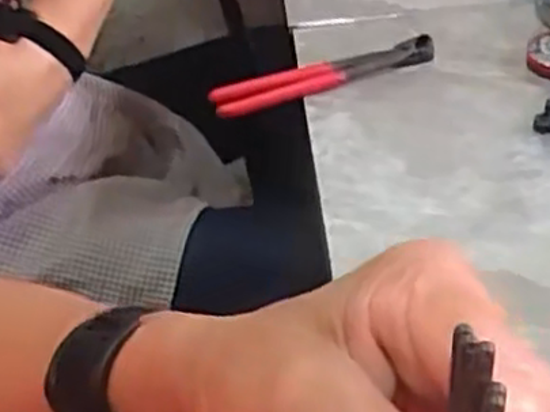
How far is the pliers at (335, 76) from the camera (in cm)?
79.1
